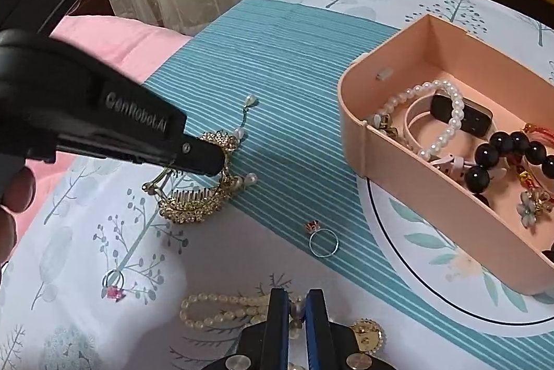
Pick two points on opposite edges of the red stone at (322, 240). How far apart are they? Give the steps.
True size ≈ 2.1 cm
Opposite edges: (319, 222), (326, 258)
Size in pixels = √((326 − 319)² + (258 − 222)²) = 37 px
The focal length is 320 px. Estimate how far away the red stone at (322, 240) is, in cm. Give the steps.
Depth = focal length × true size / size in pixels = 320 × 2.1 / 37 = 18.2 cm
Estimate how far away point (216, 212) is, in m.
0.202
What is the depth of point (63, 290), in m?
0.201
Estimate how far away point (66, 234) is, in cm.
22.3
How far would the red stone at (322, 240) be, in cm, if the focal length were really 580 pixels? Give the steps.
Depth = focal length × true size / size in pixels = 580 × 2.1 / 37 = 32.9 cm
